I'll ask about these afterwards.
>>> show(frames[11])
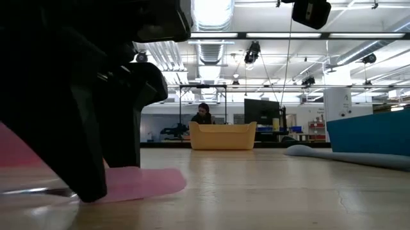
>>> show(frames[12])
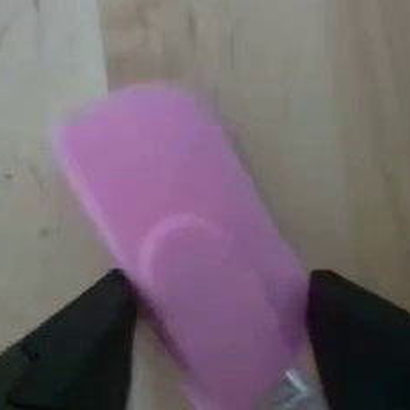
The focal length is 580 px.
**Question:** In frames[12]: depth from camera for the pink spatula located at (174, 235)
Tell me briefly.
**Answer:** The pink spatula located at (174, 235) is at a depth of 9.9 cm.

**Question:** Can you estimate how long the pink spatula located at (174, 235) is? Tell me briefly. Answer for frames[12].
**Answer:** Judging from the image, the pink spatula located at (174, 235) is about 6.0 cm long.

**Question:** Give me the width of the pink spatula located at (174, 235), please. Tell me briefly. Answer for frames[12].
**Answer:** The pink spatula located at (174, 235) is approximately 2.6 cm in width.

